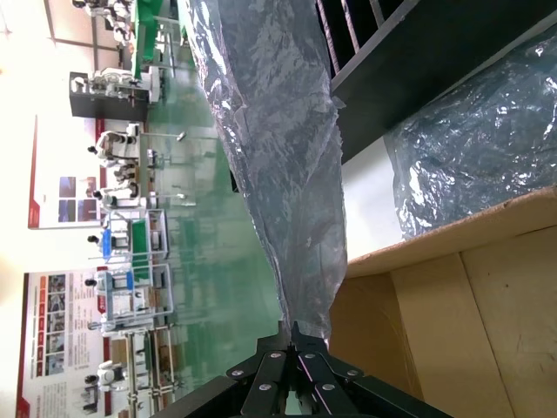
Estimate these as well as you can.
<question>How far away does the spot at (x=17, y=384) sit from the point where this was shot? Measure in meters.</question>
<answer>roughly 5.828 meters</answer>
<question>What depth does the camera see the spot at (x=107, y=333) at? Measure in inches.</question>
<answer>roughly 226.8 inches</answer>
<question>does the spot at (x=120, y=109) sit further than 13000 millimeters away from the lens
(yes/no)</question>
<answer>no</answer>
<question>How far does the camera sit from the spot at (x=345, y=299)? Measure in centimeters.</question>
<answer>roughly 46.5 centimeters</answer>
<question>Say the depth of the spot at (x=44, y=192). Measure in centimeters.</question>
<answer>roughly 646.9 centimeters</answer>
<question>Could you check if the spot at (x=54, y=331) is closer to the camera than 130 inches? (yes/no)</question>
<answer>no</answer>
